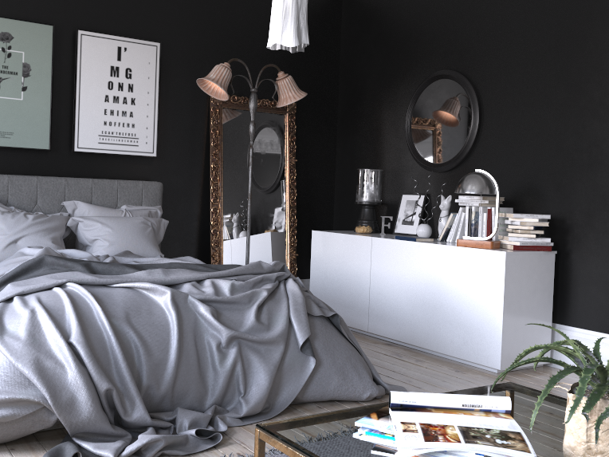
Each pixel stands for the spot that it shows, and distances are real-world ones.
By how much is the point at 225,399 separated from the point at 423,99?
3787 mm

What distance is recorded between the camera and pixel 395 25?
6953 mm

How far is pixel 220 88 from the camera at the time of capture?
624 cm

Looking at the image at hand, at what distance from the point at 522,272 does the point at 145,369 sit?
285 centimetres

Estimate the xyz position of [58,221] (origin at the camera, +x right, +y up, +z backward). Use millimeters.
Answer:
(-1955, 57, -5585)

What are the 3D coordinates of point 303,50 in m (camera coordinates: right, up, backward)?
(-0.01, 0.78, -3.10)

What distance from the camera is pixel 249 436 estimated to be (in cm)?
358

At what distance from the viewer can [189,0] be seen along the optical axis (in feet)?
21.9

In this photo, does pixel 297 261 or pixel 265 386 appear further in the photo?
pixel 297 261

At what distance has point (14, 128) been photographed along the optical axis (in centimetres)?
582

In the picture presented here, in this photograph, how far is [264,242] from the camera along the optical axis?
281 inches

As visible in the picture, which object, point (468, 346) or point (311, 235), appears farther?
point (311, 235)

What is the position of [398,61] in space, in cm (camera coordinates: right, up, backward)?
(92, 164, -692)

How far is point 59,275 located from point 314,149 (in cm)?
408

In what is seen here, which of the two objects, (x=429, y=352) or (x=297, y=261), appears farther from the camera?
(x=297, y=261)

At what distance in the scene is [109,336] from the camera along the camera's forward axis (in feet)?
11.6

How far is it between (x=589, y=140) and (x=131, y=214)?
375 centimetres

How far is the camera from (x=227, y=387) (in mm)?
3850

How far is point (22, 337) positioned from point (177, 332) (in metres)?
0.77

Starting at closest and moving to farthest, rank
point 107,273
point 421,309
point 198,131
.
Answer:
point 107,273
point 421,309
point 198,131

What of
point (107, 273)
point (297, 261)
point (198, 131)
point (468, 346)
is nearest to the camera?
point (107, 273)

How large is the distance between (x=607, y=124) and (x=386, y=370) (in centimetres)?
237

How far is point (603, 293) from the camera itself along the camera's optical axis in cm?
511
